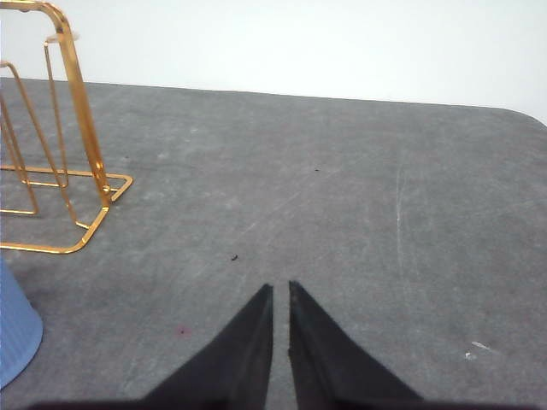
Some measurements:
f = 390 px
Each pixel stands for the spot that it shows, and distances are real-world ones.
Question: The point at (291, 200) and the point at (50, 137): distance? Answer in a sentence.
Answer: The distance of the point at (291, 200) from the point at (50, 137) is about 32.1 centimetres.

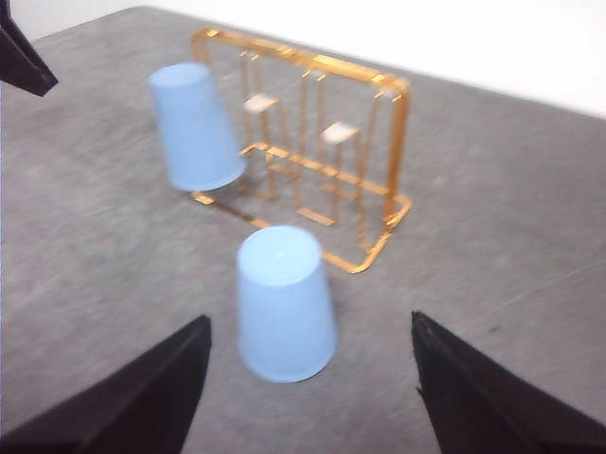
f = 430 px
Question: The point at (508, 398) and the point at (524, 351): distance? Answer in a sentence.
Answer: The distance of the point at (508, 398) from the point at (524, 351) is about 31.5 centimetres.

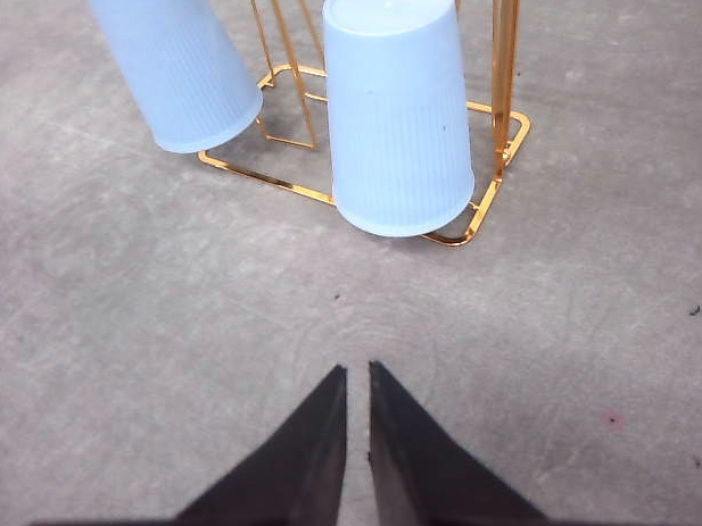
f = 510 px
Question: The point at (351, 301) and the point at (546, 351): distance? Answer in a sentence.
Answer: The distance of the point at (351, 301) from the point at (546, 351) is about 11.1 centimetres.

